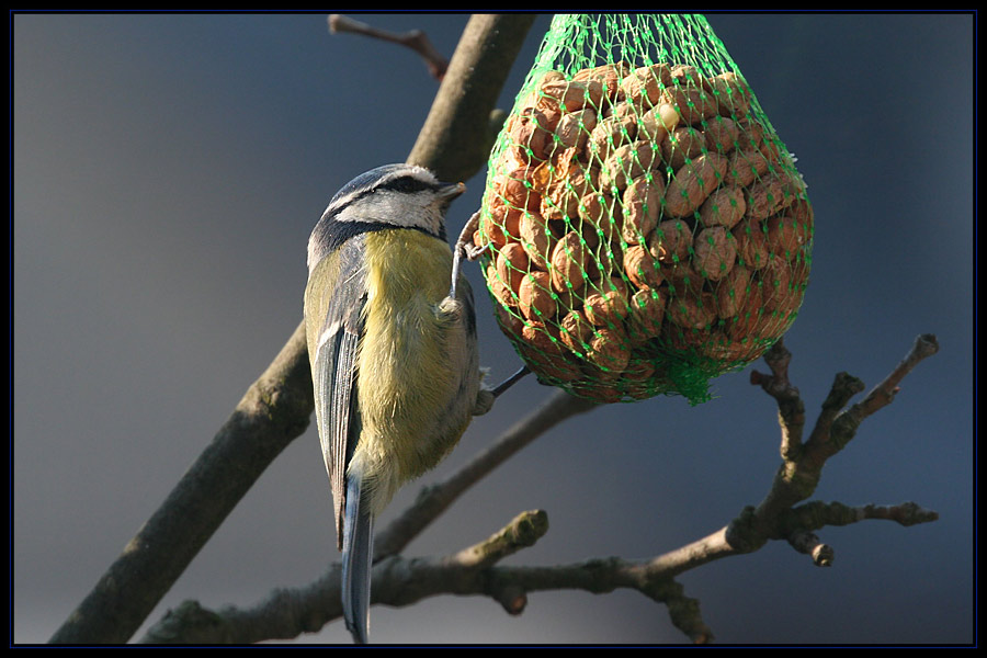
Query: How much further from the lens than the spot at [548, 180] is the tree branch at [583, 573]?
Result: 6.2 cm
Query: How much further from the lens than the mesh bag of peanuts at [641, 212] is the blue tit at [387, 352]?
Result: 5.2 cm
Query: How much further from the lens than the spot at [727, 132] is the spot at [324, 362]?
Result: 5.0 cm
Query: In three-dimensional space, how far apart are the mesh bag of peanuts at [641, 212] and the tree branch at [583, 573]?
Result: 11.5 cm
Query: What's the camera depth reading for the spot at [619, 259]?
Result: 29.3 cm
Query: How far from the spot at [548, 180] is the blue tit at [387, 352]?
Result: 6.8 cm
